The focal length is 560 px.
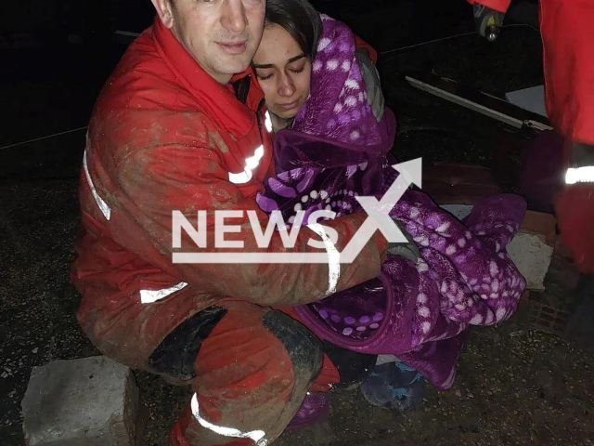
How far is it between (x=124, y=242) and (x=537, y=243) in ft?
4.73

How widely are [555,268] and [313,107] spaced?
1.04 meters

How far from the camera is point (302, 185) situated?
181 cm

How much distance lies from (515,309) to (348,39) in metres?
1.07

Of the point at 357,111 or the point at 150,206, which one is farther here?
the point at 357,111

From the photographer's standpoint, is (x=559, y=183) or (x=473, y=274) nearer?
(x=473, y=274)

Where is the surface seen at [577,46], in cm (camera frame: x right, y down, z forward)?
(72, -45, 144)

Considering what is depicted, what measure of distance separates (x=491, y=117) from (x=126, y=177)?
255 cm

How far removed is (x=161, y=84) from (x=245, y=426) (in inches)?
34.4

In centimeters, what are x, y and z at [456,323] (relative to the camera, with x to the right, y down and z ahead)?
(50, 31, 175)

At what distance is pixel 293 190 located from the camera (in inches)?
71.0

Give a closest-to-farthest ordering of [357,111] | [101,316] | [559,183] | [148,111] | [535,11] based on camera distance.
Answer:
[148,111] < [101,316] < [357,111] < [559,183] < [535,11]

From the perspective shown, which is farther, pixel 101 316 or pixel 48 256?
pixel 48 256

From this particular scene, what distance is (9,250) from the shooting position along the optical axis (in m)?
2.44

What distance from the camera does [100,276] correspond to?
5.03 ft

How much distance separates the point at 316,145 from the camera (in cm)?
180

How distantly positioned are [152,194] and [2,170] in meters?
2.11

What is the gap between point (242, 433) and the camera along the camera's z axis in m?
1.45

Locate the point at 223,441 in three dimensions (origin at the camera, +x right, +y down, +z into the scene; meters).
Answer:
(-0.19, 0.57, 1.47)

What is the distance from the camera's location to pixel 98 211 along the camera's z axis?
1440mm

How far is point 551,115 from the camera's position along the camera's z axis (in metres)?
1.74

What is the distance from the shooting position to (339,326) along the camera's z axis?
1636mm

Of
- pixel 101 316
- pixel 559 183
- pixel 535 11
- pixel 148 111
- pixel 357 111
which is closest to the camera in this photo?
pixel 148 111
